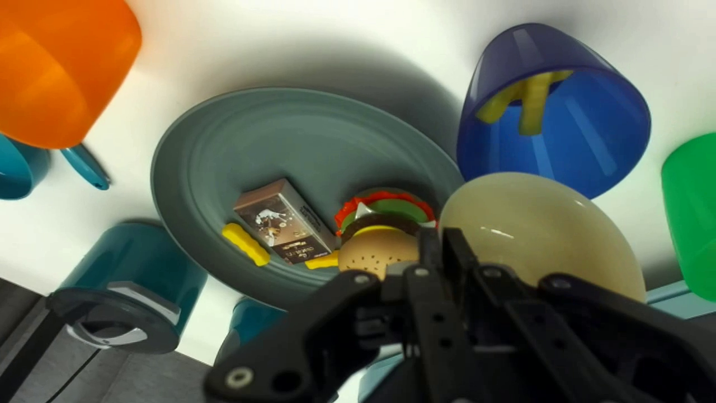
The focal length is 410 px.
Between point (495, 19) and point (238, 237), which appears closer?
point (495, 19)

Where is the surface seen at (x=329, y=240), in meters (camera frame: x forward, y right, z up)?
(0.339, -0.025, -0.032)

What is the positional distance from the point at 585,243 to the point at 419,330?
120 mm

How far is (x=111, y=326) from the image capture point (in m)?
0.357

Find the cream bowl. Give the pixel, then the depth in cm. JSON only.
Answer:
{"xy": [537, 230], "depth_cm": 18.4}

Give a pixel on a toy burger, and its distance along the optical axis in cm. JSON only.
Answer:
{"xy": [386, 240], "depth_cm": 26.0}

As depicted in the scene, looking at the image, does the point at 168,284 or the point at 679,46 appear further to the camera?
the point at 168,284

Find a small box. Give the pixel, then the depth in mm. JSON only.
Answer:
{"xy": [286, 221], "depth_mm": 315}

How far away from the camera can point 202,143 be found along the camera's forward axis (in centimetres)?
29.3

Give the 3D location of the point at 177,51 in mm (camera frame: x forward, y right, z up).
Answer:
(266, -118, 98)

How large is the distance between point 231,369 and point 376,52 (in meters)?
0.206

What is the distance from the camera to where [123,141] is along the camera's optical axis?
0.329 meters

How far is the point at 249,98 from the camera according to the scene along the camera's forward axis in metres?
0.254

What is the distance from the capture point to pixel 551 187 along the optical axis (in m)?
0.180

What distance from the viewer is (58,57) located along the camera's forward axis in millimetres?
190

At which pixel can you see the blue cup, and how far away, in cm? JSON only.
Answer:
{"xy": [598, 134], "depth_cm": 20.0}

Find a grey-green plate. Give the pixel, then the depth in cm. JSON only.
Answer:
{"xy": [290, 128], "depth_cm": 28.4}

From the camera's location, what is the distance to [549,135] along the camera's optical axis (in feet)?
0.737

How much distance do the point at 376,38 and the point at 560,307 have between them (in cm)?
18.3

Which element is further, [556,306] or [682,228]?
[682,228]

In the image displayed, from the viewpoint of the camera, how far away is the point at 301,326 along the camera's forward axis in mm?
101

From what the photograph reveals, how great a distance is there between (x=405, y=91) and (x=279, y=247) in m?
0.165
